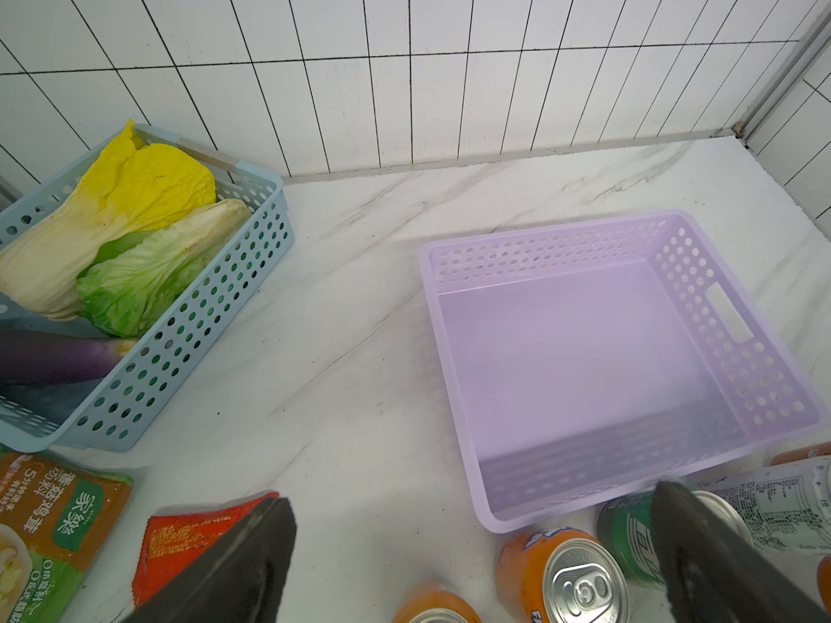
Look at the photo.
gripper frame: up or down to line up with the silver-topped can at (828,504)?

Down

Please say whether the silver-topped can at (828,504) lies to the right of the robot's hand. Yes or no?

Yes

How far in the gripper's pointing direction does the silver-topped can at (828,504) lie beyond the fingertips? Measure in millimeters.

Approx. 86 millimeters

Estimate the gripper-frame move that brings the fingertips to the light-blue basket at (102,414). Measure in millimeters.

Left by 278 millimeters; down by 113 millimeters; forward by 156 millimeters

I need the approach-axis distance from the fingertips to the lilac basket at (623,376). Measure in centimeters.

Approx. 26.5 centimeters

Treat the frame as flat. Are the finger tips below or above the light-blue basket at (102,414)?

Below

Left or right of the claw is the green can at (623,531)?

Right

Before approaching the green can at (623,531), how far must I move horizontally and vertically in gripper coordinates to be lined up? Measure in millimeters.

Right by 136 millimeters; down by 190 millimeters

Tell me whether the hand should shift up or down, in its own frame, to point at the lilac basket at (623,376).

Down

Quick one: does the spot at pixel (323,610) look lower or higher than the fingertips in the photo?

Lower

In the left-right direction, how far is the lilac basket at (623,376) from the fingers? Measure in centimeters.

Right by 19.5 centimeters

